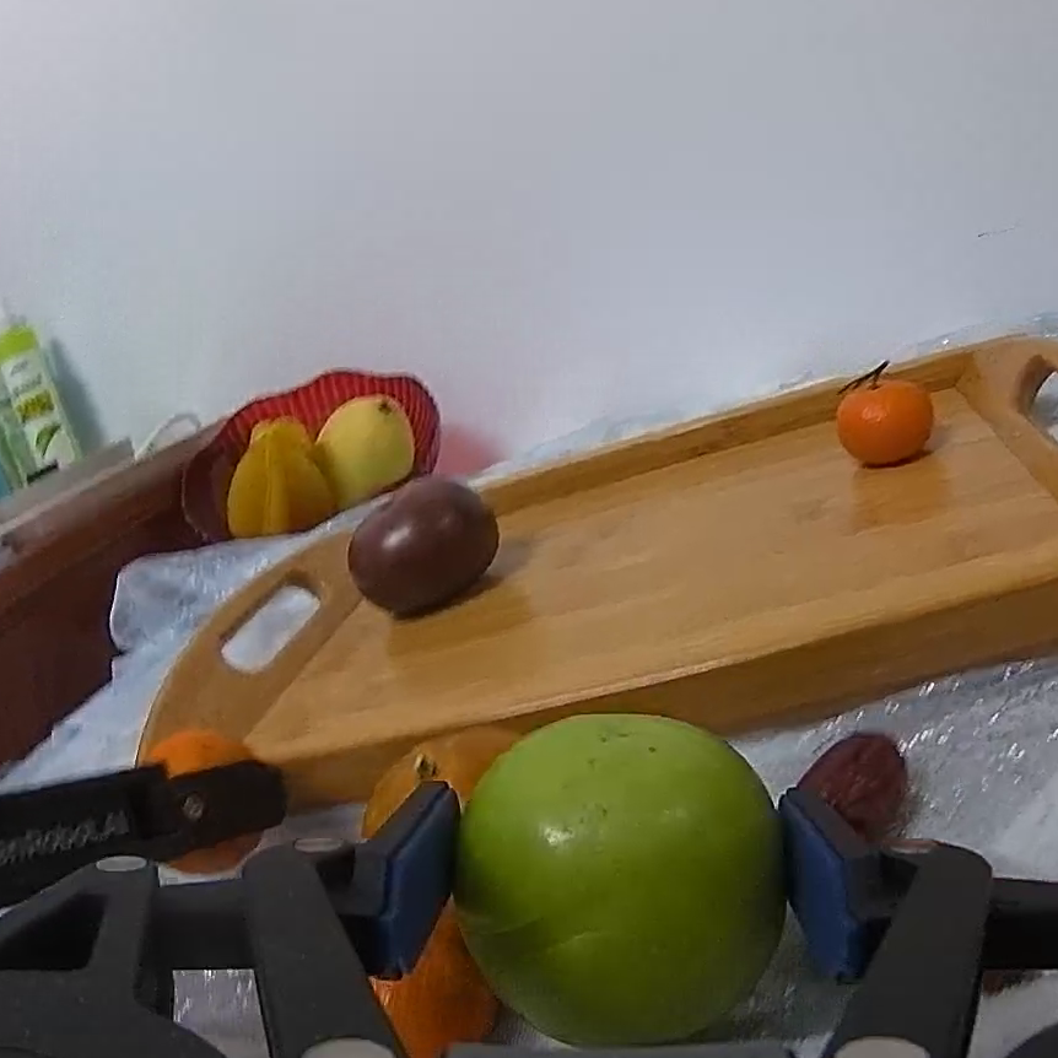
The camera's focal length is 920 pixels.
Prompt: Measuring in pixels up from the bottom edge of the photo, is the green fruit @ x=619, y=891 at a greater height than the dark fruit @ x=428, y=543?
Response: no

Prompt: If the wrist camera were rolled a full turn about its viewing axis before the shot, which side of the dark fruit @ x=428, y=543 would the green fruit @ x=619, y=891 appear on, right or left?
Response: right

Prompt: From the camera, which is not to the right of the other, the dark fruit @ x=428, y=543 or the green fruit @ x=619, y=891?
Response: the dark fruit

